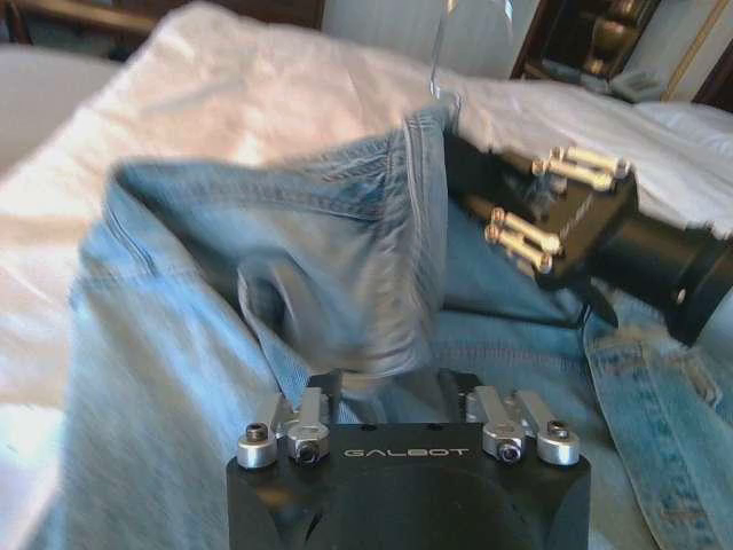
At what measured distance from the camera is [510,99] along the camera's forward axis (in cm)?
145.4

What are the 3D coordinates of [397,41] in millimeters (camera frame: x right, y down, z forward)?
(227, -1768, 3337)

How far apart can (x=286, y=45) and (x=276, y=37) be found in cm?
7.1

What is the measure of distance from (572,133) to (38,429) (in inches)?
50.18

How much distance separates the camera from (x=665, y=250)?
0.810ft

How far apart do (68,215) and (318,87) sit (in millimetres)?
659

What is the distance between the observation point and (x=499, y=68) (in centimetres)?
358.8

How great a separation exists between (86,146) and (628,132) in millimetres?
1186

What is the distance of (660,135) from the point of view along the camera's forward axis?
1.164 m

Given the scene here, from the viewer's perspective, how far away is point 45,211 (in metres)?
0.432

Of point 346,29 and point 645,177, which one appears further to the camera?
point 346,29

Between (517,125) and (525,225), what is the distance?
3.282 ft

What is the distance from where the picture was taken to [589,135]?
1.146 meters

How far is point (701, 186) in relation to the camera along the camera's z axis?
35.52 inches

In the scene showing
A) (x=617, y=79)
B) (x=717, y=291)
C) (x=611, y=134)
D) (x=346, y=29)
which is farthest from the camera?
(x=346, y=29)

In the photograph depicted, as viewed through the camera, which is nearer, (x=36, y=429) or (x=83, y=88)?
(x=36, y=429)

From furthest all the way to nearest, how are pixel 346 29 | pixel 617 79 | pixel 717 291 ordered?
pixel 346 29 → pixel 617 79 → pixel 717 291

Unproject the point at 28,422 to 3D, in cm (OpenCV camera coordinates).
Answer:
(-20.6, 8.7, 27.3)

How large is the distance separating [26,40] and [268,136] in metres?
1.130

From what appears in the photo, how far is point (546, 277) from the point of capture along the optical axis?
0.283 meters

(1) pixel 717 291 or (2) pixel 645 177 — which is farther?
(2) pixel 645 177

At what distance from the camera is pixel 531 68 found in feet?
7.588

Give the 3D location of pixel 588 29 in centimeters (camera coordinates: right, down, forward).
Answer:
(160.0, -182.0, 324.9)
